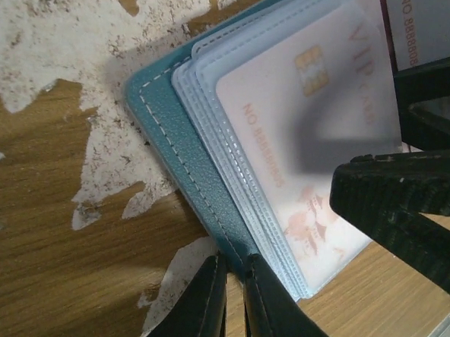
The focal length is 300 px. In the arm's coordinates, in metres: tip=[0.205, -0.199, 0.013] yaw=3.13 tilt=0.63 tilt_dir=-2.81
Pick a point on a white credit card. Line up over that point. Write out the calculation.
White credit card: at (308, 105)
Where the gripper would land: (235, 273)
Error right in the picture ~ 0.016 m
Error up in the picture ~ 0.052 m
Picture right, in the arm's axes = (cos(yaw), sin(yaw)) = (cos(3.13), sin(3.13)) = (-1.000, 0.012)
Picture up, in the arm's axes = (-sin(yaw), cos(yaw)) = (-0.012, -1.000)
Move = error right * picture right + error up * picture up = 0.016 * (-1.000, 0.012) + 0.052 * (-0.012, -1.000) = (-0.017, -0.052) m
Goal = tip + move = (0.205, -0.199) + (-0.017, -0.052) = (0.188, -0.251) m
Length of the move = sqrt((-0.017)**2 + (-0.052)**2) = 0.055 m
Lined up before the move (within 0.02 m)? 0.055 >= 0.02, so no
